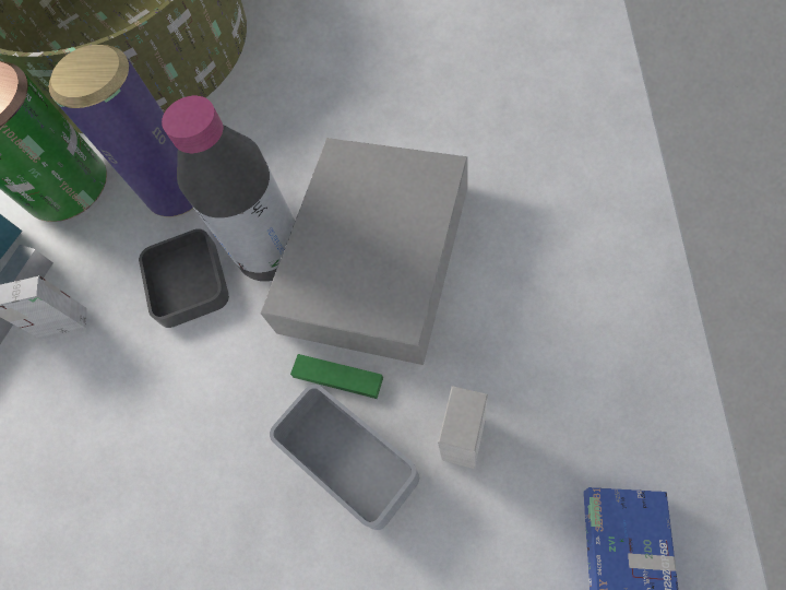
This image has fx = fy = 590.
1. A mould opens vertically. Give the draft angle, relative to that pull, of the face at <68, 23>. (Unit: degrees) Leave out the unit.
90
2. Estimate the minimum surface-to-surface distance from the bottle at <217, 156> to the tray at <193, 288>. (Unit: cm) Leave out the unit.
1.2
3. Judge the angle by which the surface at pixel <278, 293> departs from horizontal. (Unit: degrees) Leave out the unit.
0
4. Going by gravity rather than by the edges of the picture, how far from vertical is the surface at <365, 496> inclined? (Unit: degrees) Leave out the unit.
90
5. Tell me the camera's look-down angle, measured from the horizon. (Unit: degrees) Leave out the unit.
64
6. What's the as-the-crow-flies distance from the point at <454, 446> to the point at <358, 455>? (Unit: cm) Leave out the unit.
8.4
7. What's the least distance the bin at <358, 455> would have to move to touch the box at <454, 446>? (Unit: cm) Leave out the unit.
1.7
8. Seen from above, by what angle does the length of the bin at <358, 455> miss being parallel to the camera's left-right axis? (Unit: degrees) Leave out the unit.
40
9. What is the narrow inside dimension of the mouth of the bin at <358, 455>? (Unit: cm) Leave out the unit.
4.0
